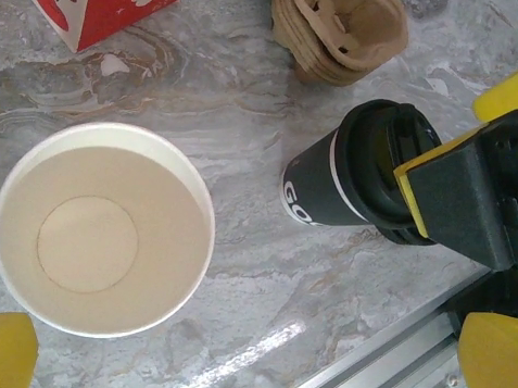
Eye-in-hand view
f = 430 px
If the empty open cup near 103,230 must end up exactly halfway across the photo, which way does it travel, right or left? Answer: right
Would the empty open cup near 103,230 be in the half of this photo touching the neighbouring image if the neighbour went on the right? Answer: no
